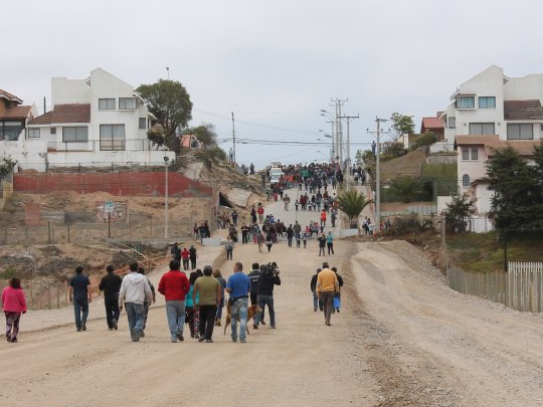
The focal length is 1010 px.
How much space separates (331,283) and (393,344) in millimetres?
4579

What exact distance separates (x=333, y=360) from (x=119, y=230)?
173 feet

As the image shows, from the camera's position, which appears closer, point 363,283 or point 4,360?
point 4,360

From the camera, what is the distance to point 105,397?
14310 mm

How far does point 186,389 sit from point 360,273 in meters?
39.1

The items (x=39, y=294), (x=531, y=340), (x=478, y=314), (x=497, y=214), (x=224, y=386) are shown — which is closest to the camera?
(x=224, y=386)

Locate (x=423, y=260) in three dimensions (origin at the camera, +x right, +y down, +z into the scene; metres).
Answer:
(9.42, 3.54, 62.50)

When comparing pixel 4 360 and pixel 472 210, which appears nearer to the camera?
pixel 4 360

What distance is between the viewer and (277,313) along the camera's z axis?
1359 inches

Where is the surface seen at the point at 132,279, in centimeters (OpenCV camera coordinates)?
(-308, 169, 2224)

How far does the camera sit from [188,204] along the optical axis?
259 ft

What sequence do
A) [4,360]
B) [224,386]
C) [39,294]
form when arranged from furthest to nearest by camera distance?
1. [39,294]
2. [4,360]
3. [224,386]

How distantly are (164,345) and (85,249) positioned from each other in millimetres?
42715

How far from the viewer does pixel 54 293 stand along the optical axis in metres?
50.8

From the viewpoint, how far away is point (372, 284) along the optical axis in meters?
49.8

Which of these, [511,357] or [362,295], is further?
[362,295]

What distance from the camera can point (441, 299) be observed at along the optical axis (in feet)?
147

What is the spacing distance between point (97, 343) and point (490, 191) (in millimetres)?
54474

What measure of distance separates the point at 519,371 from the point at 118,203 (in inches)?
2450

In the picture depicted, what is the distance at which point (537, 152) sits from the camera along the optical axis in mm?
66416

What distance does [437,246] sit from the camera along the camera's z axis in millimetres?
65720

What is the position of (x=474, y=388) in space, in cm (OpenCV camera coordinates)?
(327, 299, 1636)

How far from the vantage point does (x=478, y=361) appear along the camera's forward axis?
20.4 metres
